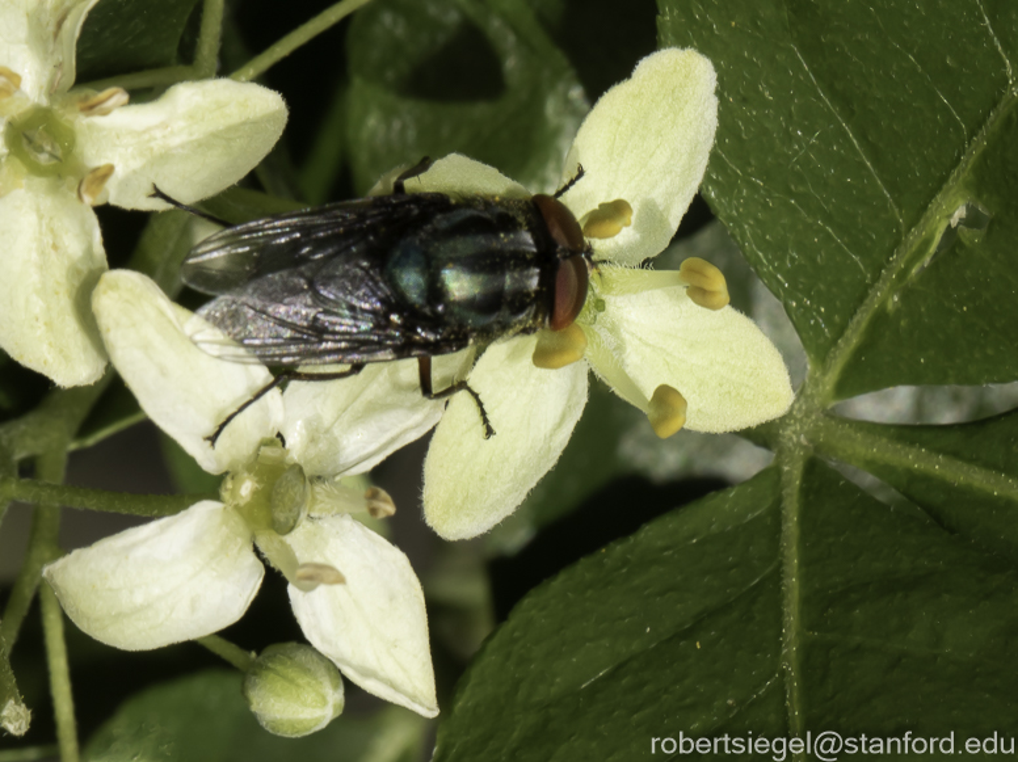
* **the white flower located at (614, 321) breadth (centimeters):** 1.2
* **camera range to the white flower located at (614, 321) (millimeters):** 40
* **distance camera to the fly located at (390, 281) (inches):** 1.5
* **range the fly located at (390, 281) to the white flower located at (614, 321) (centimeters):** 0.6
